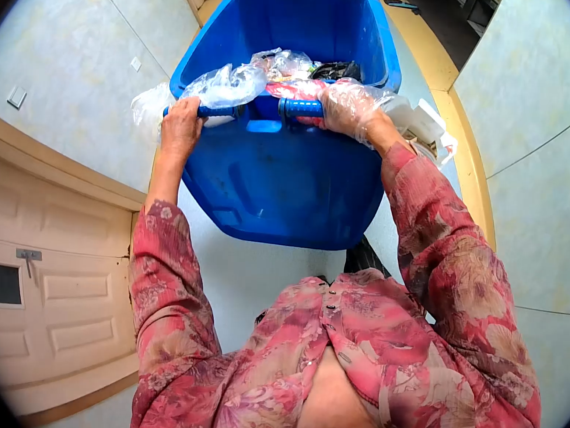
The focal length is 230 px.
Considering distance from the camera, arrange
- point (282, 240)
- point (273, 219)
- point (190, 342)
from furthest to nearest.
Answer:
1. point (282, 240)
2. point (273, 219)
3. point (190, 342)

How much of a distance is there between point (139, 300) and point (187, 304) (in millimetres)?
64

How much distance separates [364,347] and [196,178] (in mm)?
610

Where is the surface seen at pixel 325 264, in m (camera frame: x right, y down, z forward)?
(0.229, 0.289, 1.272)

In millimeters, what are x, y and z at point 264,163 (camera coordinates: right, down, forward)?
(-51, -126, 551)

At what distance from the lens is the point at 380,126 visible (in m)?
0.268

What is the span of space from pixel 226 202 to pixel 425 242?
0.645 meters

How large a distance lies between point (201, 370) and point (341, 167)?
47.9 centimetres

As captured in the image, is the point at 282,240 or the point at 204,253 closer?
the point at 282,240

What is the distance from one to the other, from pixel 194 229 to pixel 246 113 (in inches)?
42.59

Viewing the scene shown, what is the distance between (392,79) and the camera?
0.362 metres

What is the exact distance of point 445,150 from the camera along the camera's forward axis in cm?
44.5

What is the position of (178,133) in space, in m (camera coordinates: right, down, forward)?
(-0.176, -0.131, 0.327)

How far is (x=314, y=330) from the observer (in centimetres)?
23.3

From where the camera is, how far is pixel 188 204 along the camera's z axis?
50.11 inches

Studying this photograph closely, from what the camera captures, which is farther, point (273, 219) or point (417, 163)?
point (273, 219)

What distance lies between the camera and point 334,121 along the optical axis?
31.7 centimetres

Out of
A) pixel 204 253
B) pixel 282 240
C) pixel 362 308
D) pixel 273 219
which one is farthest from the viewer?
pixel 204 253

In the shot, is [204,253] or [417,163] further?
[204,253]

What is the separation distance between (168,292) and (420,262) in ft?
0.986

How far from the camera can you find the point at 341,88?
296 mm

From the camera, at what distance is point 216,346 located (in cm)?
25.4

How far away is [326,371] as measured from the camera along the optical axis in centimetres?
17.2
